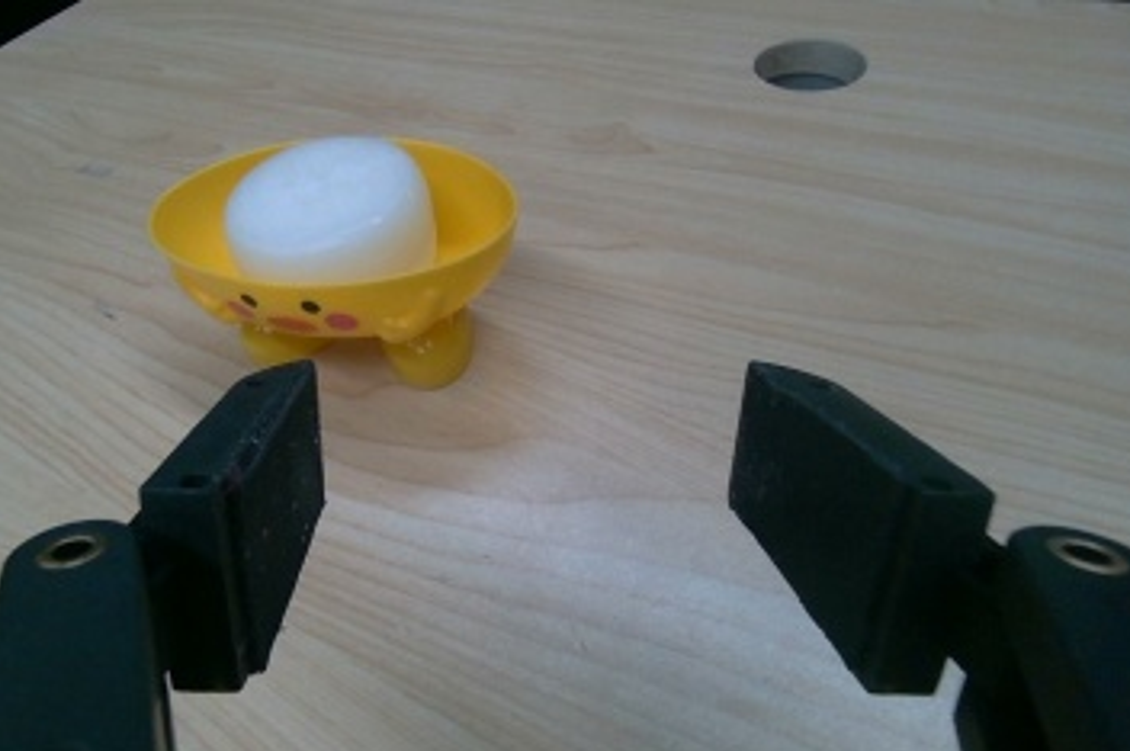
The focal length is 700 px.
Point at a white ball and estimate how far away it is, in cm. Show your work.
Location: (329, 207)
Edges: (229, 210), (431, 210)
Apparent size = 431 - 229 = 202 px
Real size ~ 6.2 cm
Distance = focal length * real size / apparent size = 700 * 6.2 / 202 = 21.5 cm
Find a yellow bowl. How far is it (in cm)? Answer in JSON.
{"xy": [402, 309], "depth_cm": 20.4}
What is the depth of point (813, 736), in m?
0.157
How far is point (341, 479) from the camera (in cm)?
22.2
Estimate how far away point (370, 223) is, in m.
0.205
